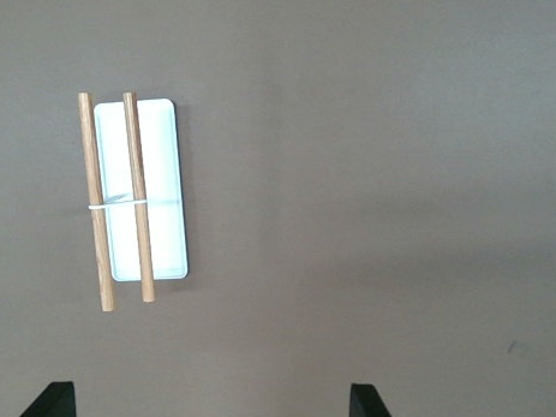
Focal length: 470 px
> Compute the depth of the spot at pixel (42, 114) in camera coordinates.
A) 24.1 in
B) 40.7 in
A) 24.1 in
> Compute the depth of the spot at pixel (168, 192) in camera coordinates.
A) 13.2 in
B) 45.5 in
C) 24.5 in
C) 24.5 in
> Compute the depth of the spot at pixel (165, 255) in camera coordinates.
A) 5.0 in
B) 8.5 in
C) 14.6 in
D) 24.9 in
D) 24.9 in
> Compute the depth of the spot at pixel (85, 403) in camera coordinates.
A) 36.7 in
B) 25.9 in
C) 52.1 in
B) 25.9 in
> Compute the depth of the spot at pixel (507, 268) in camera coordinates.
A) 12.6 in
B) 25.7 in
B) 25.7 in
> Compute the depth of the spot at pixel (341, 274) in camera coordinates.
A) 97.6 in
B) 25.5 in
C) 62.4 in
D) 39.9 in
B) 25.5 in
